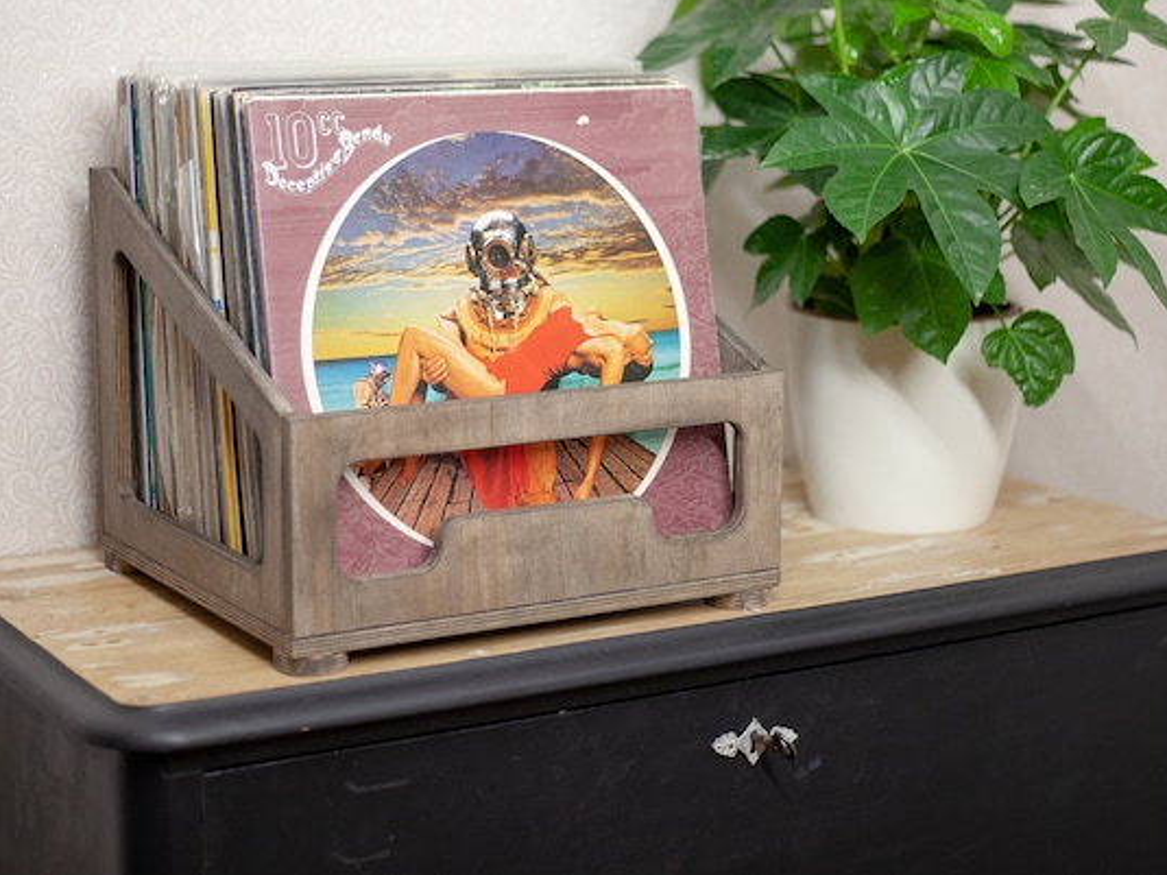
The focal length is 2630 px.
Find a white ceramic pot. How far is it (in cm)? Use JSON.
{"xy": [897, 428], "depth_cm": 198.0}
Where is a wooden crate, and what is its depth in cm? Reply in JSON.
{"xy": [465, 548], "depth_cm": 168.0}
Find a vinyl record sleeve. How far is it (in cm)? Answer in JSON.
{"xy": [428, 284], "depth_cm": 171.6}
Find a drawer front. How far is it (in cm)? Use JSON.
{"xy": [834, 804], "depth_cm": 179.1}
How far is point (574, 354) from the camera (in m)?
1.754
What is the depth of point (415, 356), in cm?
170.6
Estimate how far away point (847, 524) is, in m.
2.008
